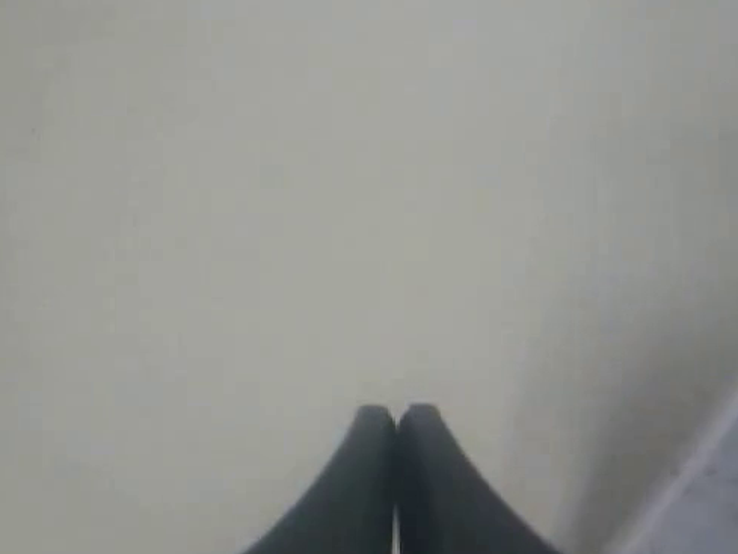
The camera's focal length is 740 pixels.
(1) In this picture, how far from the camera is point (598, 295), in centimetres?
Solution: 22.3
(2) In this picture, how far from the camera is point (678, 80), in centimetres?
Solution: 22.0
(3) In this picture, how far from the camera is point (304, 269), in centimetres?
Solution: 26.9
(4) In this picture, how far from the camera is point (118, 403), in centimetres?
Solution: 29.0
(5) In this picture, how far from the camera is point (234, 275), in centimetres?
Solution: 27.9
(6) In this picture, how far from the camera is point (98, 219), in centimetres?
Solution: 30.1
